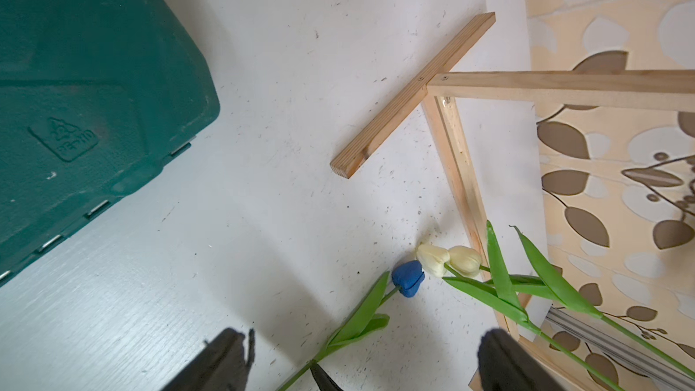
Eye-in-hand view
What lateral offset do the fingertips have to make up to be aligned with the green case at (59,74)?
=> left: 12.8 cm
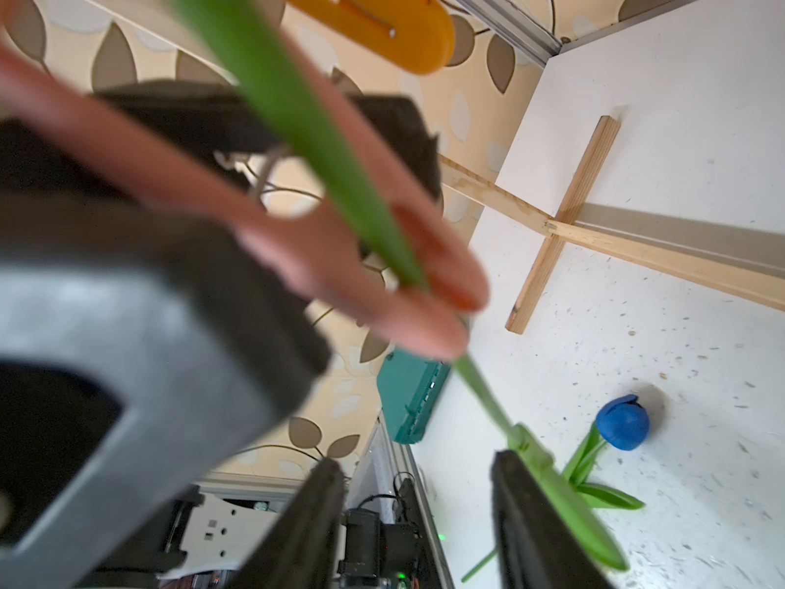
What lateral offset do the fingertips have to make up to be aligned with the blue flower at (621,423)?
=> right: 17.2 cm
